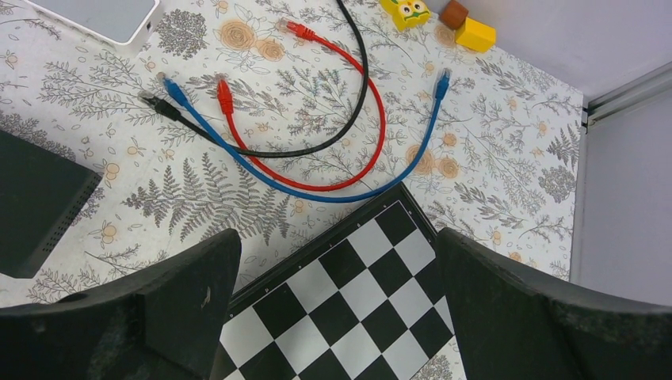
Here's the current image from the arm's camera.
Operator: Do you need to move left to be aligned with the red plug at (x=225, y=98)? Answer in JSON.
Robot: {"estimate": true}
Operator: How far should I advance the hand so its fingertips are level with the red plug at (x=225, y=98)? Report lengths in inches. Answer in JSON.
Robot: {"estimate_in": 8.9}
